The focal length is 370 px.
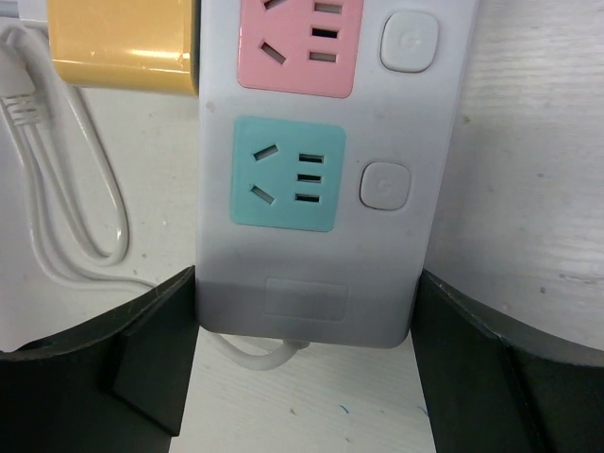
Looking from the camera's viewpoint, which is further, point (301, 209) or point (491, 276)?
point (491, 276)

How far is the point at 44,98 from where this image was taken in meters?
0.22

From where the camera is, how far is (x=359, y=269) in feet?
0.40

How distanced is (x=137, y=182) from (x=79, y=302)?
0.372ft

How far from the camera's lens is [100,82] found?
113 millimetres

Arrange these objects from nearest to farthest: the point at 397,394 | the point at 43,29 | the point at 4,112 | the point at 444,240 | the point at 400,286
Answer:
the point at 400,286 → the point at 444,240 → the point at 397,394 → the point at 43,29 → the point at 4,112

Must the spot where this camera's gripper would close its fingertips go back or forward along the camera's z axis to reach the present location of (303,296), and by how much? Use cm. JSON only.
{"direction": "back", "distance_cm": 2.5}

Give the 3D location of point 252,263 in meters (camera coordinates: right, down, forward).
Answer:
(-0.019, 0.010, 0.121)

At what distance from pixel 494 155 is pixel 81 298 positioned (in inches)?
10.53

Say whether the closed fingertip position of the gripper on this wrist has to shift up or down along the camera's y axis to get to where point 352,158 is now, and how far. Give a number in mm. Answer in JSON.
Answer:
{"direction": "up", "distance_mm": 40}

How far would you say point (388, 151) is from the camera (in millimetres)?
110

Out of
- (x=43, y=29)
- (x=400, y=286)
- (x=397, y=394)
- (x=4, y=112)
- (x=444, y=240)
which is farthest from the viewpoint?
(x=4, y=112)

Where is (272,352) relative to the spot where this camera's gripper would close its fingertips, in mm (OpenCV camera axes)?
(-18, 43, 40)

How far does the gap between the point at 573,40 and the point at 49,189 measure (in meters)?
0.29

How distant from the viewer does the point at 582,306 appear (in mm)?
130

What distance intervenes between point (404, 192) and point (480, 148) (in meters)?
0.04

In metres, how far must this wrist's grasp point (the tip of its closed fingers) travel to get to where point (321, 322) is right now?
0.03

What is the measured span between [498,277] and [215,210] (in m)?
0.11

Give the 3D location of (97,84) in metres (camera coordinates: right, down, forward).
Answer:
(-0.066, -0.046, 0.114)

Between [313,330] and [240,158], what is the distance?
63mm

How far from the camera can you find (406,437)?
0.572ft

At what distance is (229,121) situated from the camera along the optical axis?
0.11 meters

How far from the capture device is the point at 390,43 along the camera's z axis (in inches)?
3.99

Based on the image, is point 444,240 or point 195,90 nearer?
point 195,90

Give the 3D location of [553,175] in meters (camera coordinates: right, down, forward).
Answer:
(0.083, -0.020, 0.125)

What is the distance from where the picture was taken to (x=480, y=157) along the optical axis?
133mm
